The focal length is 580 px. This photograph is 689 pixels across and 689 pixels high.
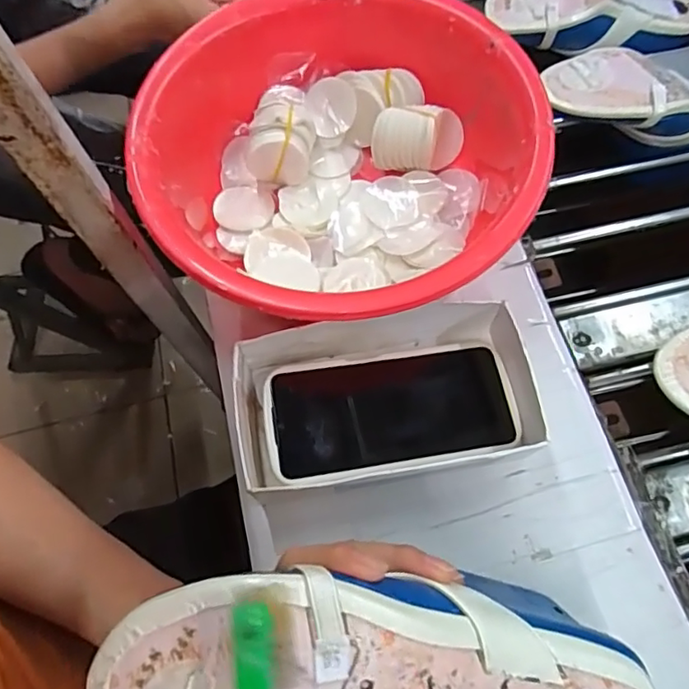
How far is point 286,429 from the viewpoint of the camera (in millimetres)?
379

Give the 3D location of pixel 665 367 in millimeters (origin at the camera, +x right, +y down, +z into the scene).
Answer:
(222, 16, 393)

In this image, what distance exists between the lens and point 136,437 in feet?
4.07

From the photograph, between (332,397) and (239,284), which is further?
(332,397)

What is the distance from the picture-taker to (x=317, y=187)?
47.3 centimetres

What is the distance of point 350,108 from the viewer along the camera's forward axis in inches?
18.41

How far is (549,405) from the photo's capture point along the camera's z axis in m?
0.41

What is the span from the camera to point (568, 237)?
1.677 feet

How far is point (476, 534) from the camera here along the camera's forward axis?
0.38m

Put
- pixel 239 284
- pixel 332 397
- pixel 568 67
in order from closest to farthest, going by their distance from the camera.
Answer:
pixel 239 284 < pixel 332 397 < pixel 568 67

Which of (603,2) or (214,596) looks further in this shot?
(603,2)

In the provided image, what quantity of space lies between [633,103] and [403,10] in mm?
206

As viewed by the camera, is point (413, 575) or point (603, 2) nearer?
point (413, 575)

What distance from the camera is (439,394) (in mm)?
394

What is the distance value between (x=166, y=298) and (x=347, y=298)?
8.72 inches

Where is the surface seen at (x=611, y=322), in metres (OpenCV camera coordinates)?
(0.222, -0.019, 0.471)

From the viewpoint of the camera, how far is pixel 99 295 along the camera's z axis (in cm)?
95.8

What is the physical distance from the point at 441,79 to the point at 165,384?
100.0 centimetres

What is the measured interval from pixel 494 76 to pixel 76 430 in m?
1.11

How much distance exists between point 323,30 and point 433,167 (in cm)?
14.2

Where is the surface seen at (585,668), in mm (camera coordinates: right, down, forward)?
(108, 144, 263)

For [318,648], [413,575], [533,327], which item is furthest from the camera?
[533,327]

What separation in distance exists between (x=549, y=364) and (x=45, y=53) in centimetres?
50.4
